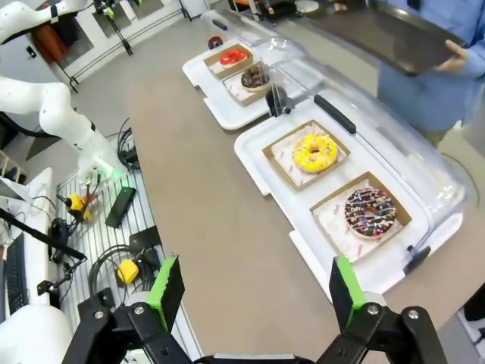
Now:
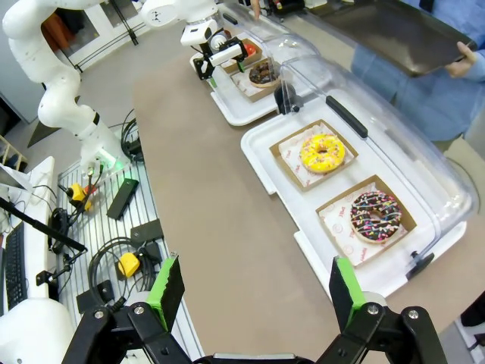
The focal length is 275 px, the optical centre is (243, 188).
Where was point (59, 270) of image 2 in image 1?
[60, 279]
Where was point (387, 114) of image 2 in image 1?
[376, 109]
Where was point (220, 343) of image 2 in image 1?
[220, 343]
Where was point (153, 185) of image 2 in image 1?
[150, 192]
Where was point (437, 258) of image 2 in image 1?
[434, 251]
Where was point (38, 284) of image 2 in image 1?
[39, 294]
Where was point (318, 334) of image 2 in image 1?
[317, 333]
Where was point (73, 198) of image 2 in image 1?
[72, 207]
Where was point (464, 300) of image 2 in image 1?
[464, 293]
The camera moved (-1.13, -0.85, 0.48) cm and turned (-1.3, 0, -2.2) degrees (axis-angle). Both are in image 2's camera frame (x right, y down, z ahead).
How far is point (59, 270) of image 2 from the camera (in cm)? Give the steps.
In image 1: (60, 279)
Lens distortion: too large to triangulate
Estimated depth ≈ 78.2 cm
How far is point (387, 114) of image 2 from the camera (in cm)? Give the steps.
In image 1: (376, 109)
Lens distortion: too large to triangulate
Estimated depth ≈ 37.2 cm
